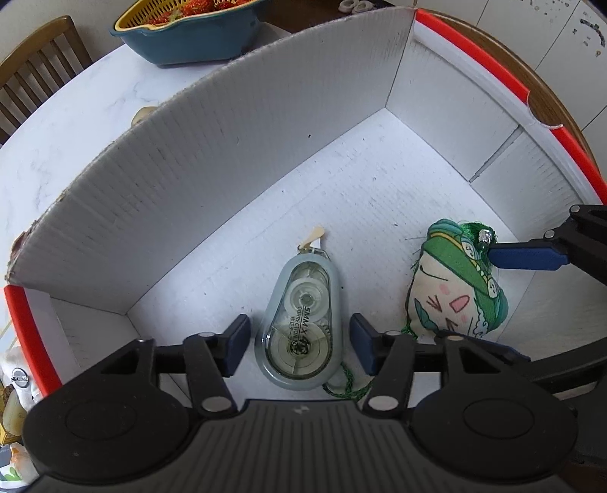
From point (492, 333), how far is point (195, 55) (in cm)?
36.6

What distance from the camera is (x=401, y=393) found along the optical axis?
63mm

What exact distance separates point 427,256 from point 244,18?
25.2cm

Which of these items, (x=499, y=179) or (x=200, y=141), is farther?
(x=499, y=179)

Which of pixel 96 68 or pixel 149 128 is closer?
pixel 149 128

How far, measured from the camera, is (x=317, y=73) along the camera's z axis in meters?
0.14

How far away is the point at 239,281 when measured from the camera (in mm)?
183

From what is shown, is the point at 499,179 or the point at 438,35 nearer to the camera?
the point at 438,35

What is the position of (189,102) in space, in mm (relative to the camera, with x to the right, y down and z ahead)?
(-46, -62, 99)

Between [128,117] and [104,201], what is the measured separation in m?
0.20

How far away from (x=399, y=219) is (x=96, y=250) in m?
0.19

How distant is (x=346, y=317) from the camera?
178 mm

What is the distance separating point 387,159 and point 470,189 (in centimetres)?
7.8

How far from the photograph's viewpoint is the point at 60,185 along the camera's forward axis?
20.6cm

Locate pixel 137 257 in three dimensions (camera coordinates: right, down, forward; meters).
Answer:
(-0.094, 0.003, 0.144)

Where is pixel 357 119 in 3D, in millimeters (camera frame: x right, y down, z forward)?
(47, -109, 212)

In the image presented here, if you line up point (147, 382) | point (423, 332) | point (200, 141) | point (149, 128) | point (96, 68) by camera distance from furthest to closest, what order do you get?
point (96, 68)
point (423, 332)
point (200, 141)
point (149, 128)
point (147, 382)

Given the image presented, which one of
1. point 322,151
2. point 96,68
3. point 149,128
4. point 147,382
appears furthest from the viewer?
point 96,68

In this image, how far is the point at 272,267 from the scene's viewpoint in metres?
0.19

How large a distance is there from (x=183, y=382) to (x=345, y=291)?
4.98 inches

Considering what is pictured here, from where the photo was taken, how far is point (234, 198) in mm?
179

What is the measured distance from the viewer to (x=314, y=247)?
178mm

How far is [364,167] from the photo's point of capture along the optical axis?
0.21 m
